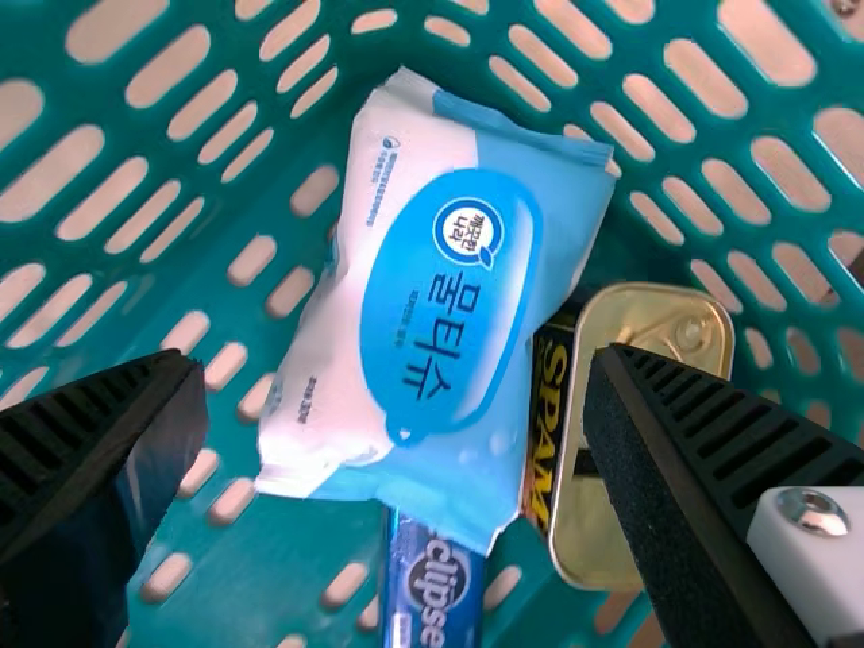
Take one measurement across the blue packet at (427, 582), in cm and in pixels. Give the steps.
Physical size ≈ 3.5 cm
Edges: (386, 580), (482, 586)
Size in the image = sqrt((482 - 386)^2 + (586 - 580)^2) = 96 px
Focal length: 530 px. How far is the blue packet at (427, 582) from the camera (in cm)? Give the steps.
Depth = focal length * physical size / size in the image = 530 * 3.5 / 96 = 19.3 cm
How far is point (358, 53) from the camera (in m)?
0.165
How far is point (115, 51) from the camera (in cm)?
9.3
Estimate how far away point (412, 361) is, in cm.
14.9
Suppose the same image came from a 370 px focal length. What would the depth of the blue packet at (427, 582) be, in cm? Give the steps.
Depth = focal length * physical size / size in the image = 370 * 3.5 / 96 = 13.5 cm
